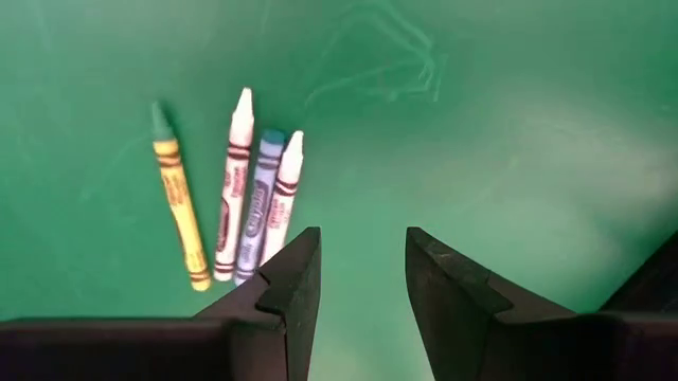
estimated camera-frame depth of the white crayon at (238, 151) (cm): 13.3
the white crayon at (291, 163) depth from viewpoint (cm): 13.5
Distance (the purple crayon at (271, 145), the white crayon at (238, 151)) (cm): 1.3
